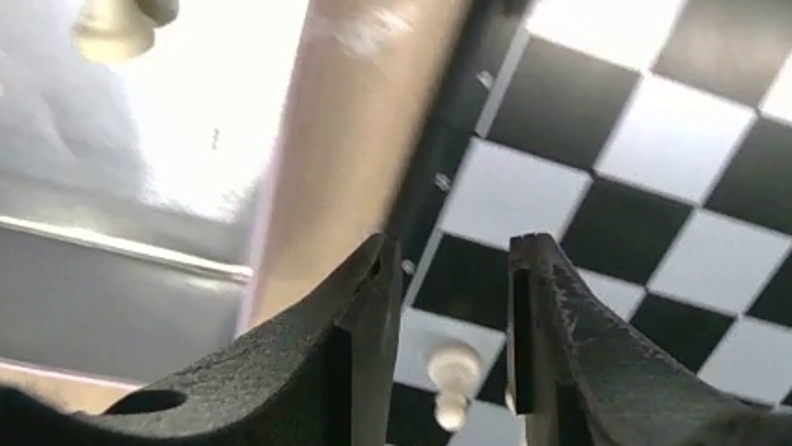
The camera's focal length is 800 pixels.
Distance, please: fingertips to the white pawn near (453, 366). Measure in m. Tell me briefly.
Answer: The distance separating the white pawn near (453, 366) from the fingertips is 0.107 m.
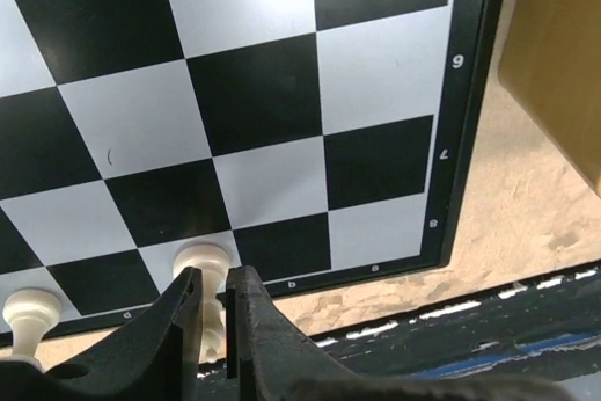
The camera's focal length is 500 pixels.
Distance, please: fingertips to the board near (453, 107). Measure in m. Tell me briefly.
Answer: The distance separating the board near (453, 107) from the fingertips is 0.081 m.
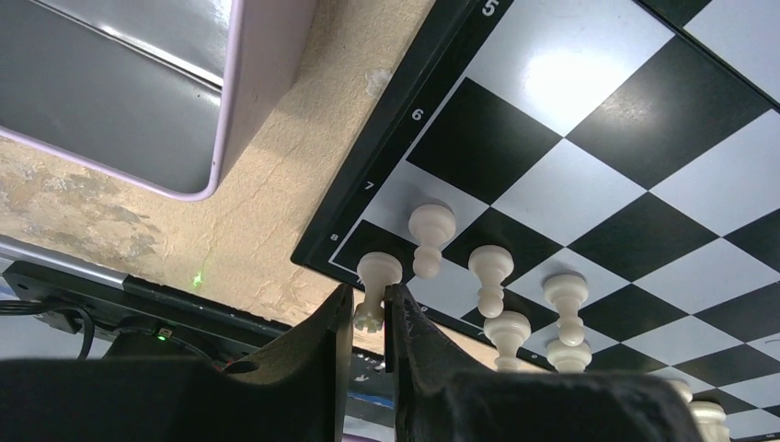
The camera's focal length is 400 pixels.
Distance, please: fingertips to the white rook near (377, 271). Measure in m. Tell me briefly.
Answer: The distance separating the white rook near (377, 271) from the fingertips is 0.008 m.
